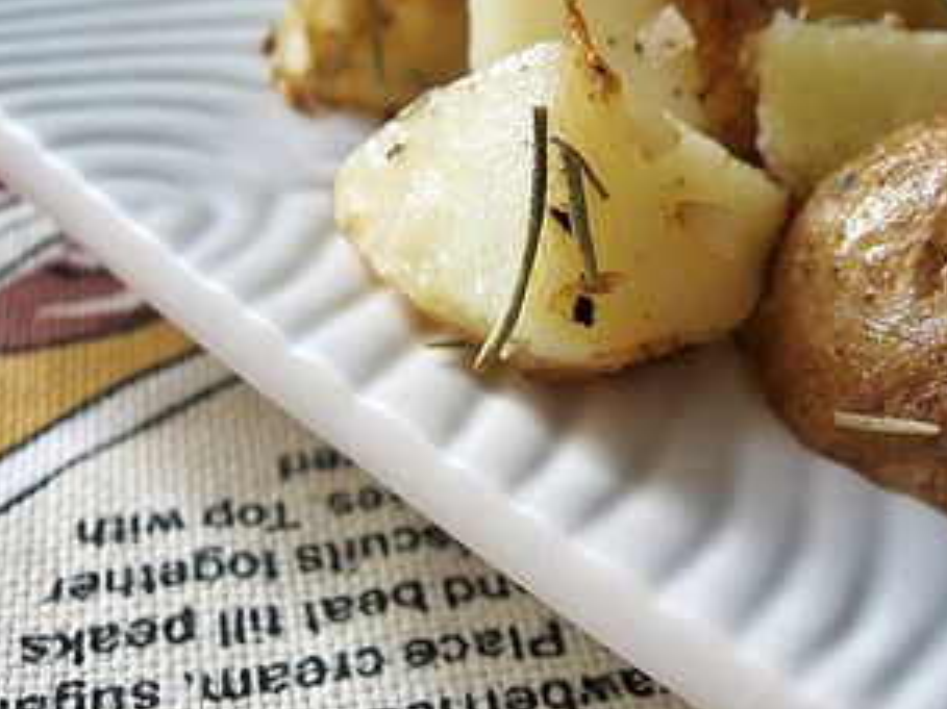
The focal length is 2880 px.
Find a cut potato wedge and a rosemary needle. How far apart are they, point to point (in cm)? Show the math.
Cut potato wedge: at (629, 235), depth ≈ 25.9 cm
Rosemary needle: at (526, 248), depth ≈ 24.8 cm
Difference across the image ≈ 0.9 cm
Depth difference = 25.9 - 24.8 = 1.1 cm
Straight-line distance = sqrt(difference across the image^2 + depth difference^2) = sqrt(0.9^2 + 1.1^2) = 1.4 cm
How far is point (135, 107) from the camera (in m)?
0.310
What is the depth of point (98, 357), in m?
0.295
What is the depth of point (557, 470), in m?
0.249
